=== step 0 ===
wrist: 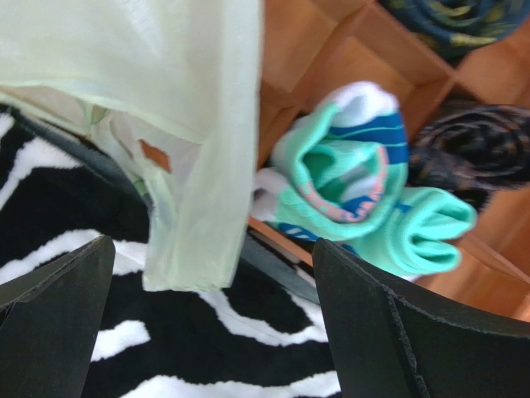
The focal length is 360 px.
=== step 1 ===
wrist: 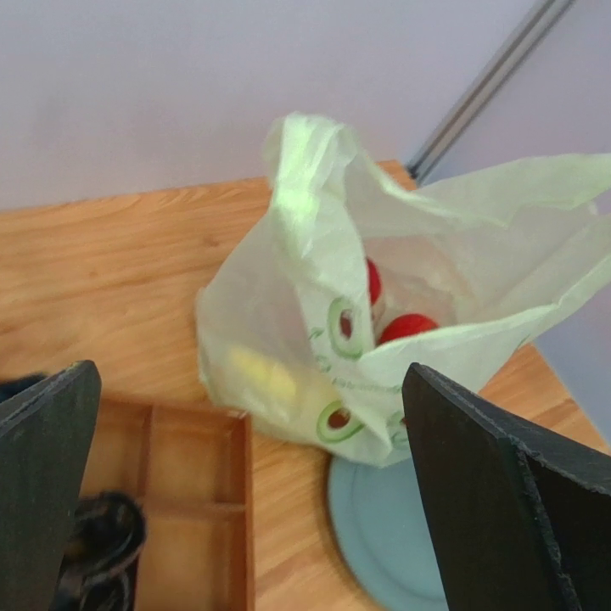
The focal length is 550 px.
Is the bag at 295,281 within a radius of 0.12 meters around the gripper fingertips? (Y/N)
N.
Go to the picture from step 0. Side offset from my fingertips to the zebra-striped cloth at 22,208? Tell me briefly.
That's 0.132 meters to the left.
